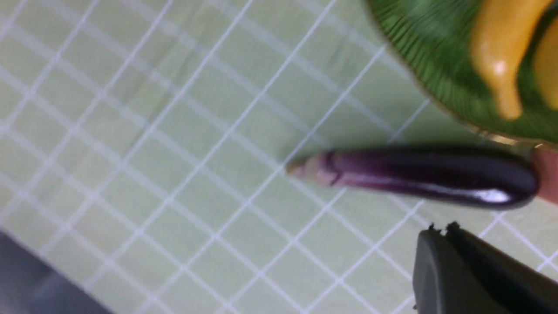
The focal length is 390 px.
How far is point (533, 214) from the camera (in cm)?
29.1
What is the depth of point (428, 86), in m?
0.26
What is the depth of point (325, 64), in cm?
29.5
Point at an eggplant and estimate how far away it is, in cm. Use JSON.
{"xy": [427, 177], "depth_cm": 26.0}
